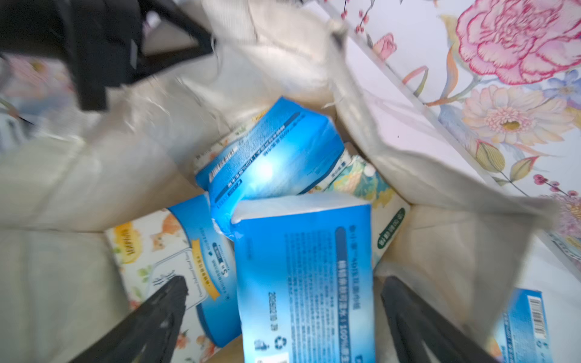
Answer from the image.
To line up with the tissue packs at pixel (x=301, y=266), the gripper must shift right.
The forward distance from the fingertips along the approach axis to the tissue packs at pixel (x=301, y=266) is 0.027 m.
